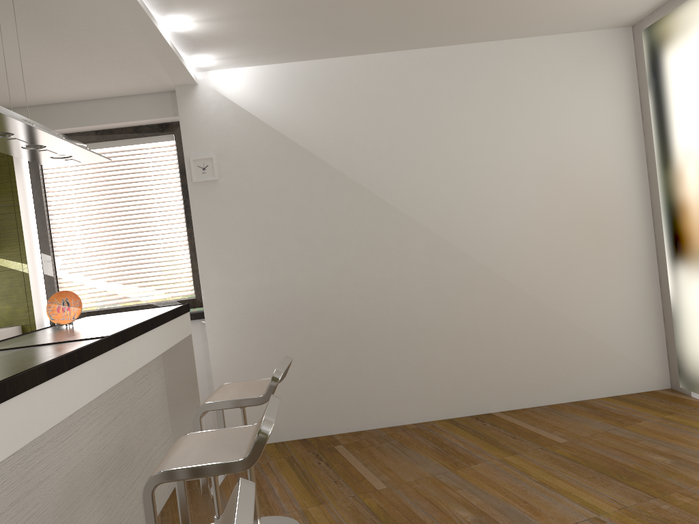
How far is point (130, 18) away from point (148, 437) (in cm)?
225

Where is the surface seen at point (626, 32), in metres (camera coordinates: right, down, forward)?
(2.08, -1.72, 4.54)

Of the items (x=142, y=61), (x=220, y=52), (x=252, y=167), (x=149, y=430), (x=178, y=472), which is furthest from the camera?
(x=252, y=167)

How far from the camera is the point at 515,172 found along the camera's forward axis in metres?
4.52

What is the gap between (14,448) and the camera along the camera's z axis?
5.29 ft

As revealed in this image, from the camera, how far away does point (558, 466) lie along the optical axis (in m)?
3.41

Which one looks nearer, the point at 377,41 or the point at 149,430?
the point at 149,430

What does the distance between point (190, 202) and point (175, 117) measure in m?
0.67

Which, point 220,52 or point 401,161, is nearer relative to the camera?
point 220,52

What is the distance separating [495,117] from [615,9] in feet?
3.40

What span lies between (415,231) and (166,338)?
202 cm

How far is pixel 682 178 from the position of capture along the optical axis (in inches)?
162

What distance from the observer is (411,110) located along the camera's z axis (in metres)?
4.46

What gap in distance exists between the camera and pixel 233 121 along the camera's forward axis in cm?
440

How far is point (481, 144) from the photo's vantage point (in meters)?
4.50

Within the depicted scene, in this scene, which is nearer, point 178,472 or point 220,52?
point 178,472

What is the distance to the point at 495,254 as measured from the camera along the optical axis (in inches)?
178

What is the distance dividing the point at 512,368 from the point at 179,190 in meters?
2.88

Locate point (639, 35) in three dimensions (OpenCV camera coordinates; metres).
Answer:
(2.14, -1.67, 4.46)

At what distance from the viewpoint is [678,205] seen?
4.20m

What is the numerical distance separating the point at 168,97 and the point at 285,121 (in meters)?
0.90

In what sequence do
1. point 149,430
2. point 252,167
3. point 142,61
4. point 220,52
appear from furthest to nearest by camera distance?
point 252,167 > point 220,52 > point 142,61 > point 149,430

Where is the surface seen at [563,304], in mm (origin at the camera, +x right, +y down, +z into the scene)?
(1611, 321, 4557)
